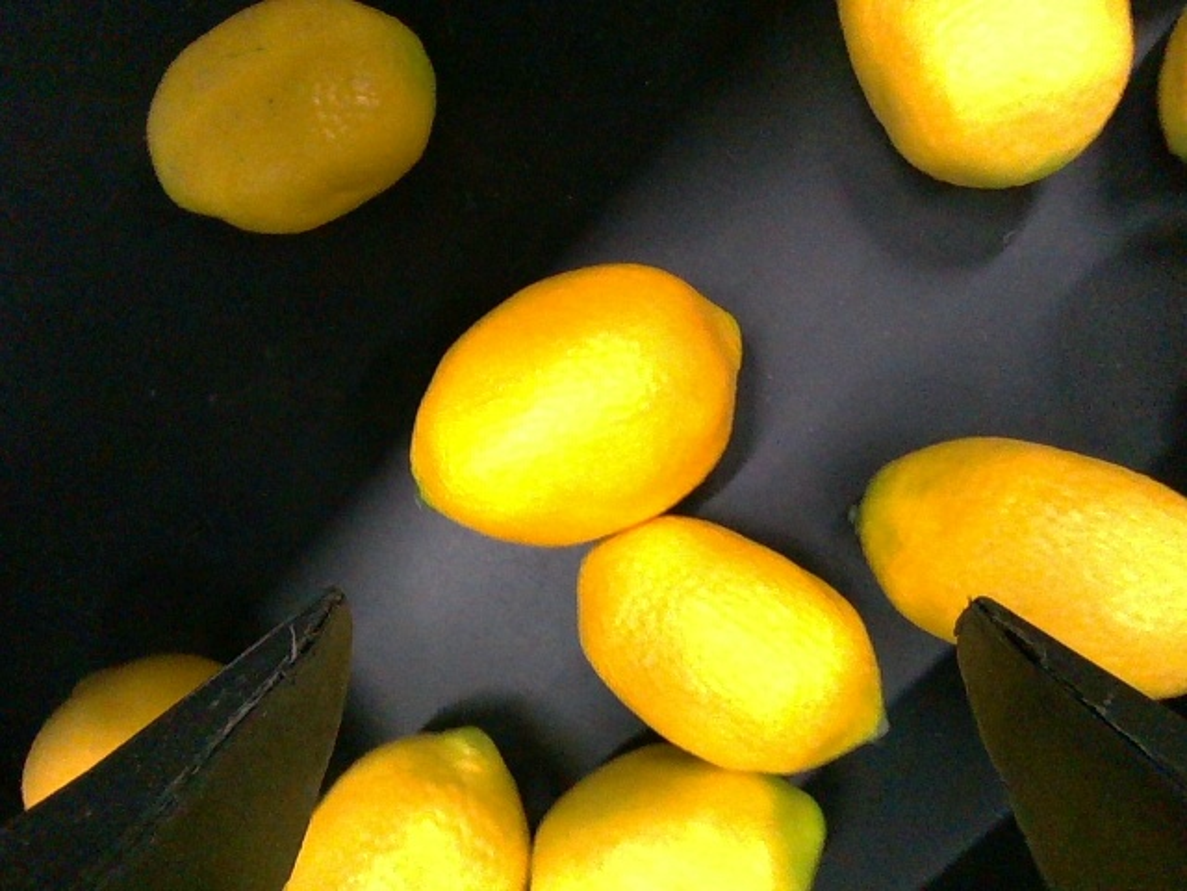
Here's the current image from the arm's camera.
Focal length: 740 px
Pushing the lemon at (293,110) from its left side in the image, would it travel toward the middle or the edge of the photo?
the middle

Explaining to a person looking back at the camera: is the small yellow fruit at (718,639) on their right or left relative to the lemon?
left

